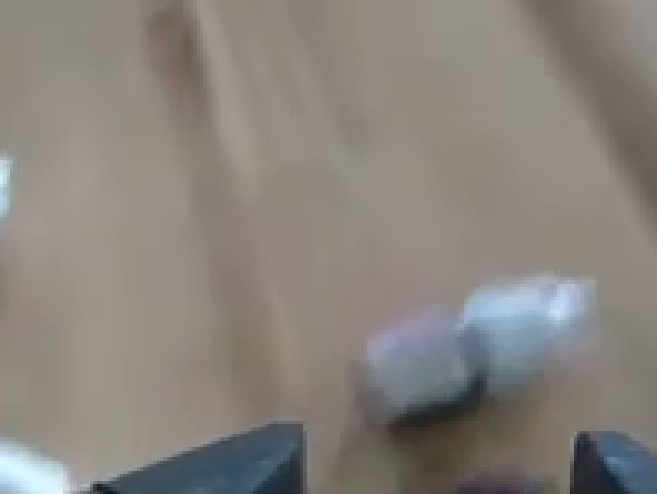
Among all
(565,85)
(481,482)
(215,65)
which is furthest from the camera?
(215,65)

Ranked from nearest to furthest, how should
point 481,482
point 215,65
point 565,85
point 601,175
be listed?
point 481,482
point 601,175
point 565,85
point 215,65

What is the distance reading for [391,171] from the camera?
0.883ft

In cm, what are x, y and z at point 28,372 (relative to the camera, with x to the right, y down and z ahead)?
(-7.1, 3.0, 25.7)

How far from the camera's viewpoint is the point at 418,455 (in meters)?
0.216

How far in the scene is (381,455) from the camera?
218 mm

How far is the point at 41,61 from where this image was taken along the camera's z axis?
0.340 metres

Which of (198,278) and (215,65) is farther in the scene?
(215,65)

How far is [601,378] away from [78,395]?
117 mm

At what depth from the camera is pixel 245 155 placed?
0.288 m

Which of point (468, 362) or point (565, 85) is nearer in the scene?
point (468, 362)

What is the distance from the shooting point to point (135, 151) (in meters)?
0.300

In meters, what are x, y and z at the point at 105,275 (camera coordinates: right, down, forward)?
(-0.056, 0.007, 0.272)

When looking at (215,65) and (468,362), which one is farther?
(215,65)

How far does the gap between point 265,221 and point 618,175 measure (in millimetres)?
86

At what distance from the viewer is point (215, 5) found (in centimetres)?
33.6

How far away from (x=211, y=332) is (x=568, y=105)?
0.104 meters

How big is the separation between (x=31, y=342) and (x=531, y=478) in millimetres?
126

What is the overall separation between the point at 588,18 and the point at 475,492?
0.489ft

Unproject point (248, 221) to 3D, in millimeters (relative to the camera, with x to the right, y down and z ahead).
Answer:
(-20, -6, 271)

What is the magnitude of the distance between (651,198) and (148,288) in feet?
0.395

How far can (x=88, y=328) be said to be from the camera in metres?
0.261

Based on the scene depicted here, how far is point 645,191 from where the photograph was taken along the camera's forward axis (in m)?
0.244
